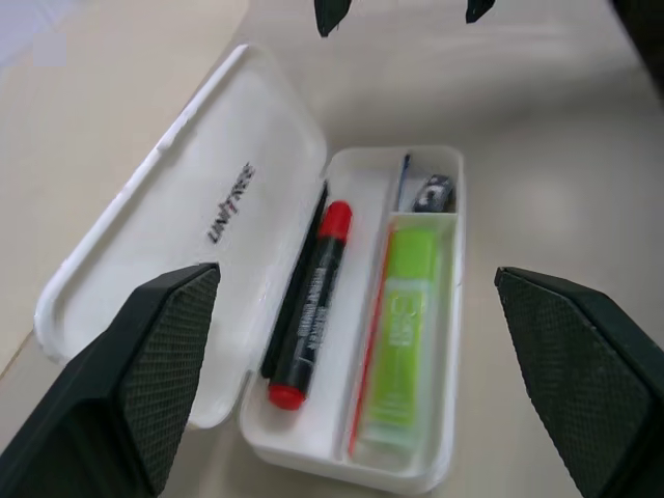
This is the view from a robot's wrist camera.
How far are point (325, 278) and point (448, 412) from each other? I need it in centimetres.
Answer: 8.5 centimeters
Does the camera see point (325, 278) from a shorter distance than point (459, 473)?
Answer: Nope
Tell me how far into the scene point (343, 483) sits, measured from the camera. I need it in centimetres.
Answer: 16.3 centimeters
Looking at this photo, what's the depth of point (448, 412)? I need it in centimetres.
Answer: 15.9 centimeters
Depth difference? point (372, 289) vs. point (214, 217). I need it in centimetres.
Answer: 3.7 centimeters
